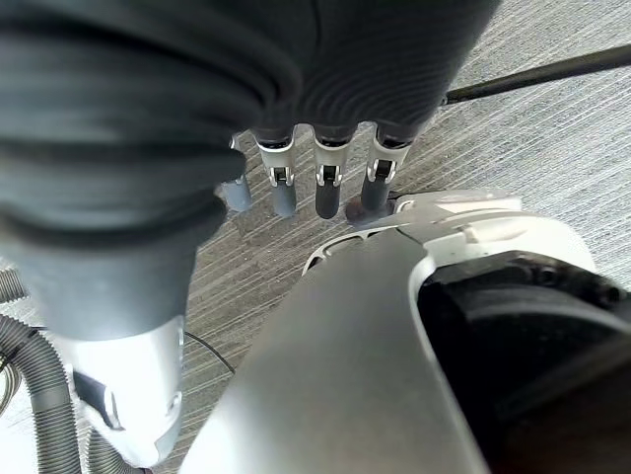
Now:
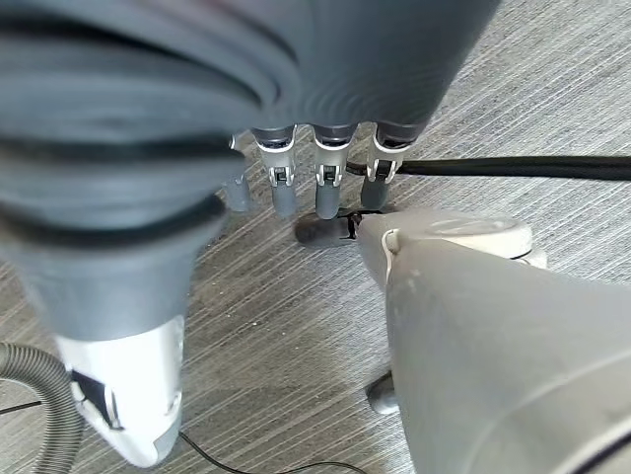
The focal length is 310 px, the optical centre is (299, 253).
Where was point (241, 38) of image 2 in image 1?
on the gripper
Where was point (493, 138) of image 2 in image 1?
[553, 131]
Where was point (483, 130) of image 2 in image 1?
[544, 123]
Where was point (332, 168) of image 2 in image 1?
on the gripper
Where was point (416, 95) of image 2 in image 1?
on the gripper
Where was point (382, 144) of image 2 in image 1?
on the gripper
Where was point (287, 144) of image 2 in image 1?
on the gripper
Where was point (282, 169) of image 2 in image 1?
on the gripper
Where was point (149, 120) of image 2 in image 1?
on the gripper
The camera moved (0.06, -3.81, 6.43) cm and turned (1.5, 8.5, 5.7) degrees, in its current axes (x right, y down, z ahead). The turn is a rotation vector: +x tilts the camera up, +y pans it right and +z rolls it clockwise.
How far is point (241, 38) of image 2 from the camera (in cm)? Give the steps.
Match in image 1: it moves with the camera, so can't triangulate
Estimated depth ≈ 4.8 cm
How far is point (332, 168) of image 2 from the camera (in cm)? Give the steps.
Match in image 1: it moves with the camera, so can't triangulate
Estimated depth ≈ 17.6 cm
